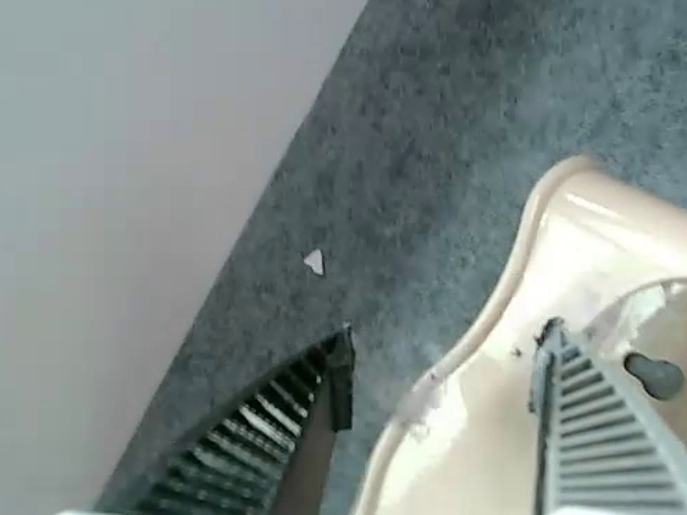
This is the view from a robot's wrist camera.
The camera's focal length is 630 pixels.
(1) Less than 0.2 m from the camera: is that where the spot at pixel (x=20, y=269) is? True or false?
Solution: false
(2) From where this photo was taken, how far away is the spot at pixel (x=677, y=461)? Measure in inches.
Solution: 3.4 in.
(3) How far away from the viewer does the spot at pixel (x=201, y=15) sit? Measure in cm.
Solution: Somewhere near 27.2 cm.
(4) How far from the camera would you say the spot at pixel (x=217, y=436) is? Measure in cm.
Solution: The camera is 9.9 cm from the spot at pixel (x=217, y=436).
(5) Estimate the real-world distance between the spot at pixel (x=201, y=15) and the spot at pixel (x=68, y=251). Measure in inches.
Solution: Looks like 5.0 in.
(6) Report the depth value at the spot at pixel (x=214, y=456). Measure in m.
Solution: 0.095 m or so.
